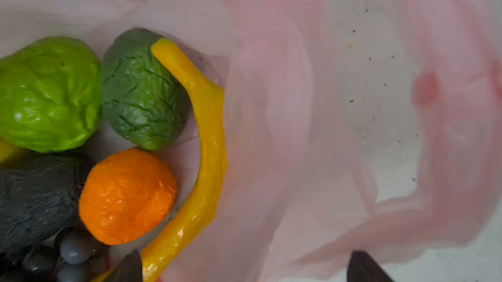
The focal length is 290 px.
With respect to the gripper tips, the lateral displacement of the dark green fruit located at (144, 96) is 5.6 cm to the left.
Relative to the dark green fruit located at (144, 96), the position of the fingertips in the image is lower.
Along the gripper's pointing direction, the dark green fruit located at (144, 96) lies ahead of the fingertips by 8.7 cm.
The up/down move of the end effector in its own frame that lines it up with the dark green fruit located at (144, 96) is 1.8 cm up.
